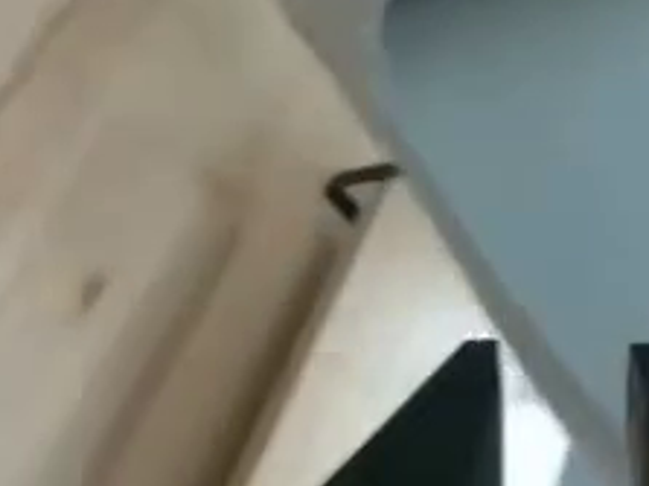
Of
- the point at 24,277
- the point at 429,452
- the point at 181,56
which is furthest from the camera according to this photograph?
the point at 181,56

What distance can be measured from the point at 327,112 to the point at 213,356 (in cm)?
14.6

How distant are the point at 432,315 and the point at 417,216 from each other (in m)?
0.049

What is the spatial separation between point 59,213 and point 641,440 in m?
0.322

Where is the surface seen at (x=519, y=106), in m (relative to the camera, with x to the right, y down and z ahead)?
(0.046, -0.032, 0.218)

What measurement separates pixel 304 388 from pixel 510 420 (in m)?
0.148

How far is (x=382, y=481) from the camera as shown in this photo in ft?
0.233

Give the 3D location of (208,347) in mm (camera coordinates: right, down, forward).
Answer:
(-48, 45, 426)

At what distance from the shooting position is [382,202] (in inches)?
17.83

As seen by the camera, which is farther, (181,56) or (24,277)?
(181,56)

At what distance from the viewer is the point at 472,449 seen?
76mm

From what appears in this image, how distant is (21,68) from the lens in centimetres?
38.4

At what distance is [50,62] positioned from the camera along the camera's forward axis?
39.3 centimetres

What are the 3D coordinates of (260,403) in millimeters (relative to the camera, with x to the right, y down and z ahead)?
(-27, 72, 442)

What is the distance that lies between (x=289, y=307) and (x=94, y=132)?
12.2 cm

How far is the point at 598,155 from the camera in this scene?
21.1 centimetres

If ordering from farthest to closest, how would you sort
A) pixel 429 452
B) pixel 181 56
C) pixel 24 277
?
pixel 181 56, pixel 24 277, pixel 429 452

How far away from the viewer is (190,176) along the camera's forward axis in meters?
0.433

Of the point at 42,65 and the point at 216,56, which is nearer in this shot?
the point at 42,65

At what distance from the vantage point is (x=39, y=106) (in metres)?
0.388

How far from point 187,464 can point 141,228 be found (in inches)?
3.91

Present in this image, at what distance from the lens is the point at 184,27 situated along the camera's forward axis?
17.39 inches
